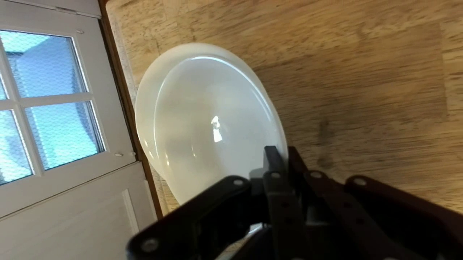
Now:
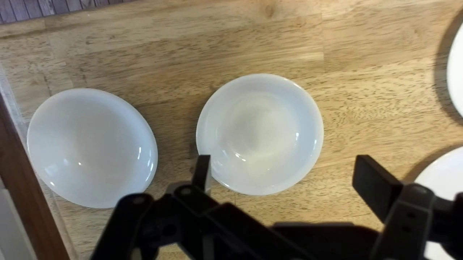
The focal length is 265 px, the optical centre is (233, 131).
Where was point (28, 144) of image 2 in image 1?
[135, 114]
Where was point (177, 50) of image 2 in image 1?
out of view
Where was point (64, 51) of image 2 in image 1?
[176, 9]
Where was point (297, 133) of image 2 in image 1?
out of view
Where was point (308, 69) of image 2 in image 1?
out of view
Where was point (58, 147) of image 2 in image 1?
[163, 119]
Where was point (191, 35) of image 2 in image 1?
out of view
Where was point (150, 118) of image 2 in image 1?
[267, 86]
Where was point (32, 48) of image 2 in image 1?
[147, 12]
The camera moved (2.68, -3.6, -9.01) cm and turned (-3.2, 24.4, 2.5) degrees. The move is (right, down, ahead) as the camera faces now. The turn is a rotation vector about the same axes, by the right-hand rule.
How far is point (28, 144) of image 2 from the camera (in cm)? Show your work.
Match in image 1: (135, 114)
Lens distortion: small
Corrected for the turn = (135, 114) rotated by (3.2, -24.4, -2.5) degrees = (-32, 100)
Parallax in x = -32 - 28 = -60 px
Pixels from centre = -32 - 233 = -265 px
Depth = (focal length · move right - pixels from centre · move ahead) / parallax = (265 · 2.68 - (-265) · (-9.01)) / (-60) = (710.2 - 2387.65) / (-60) = -1677.45 / (-60) = 28.0 cm
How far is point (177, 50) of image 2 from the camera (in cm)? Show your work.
Match in image 1: out of view, so can't triangulate
Estimated depth ≈ 29.1 cm
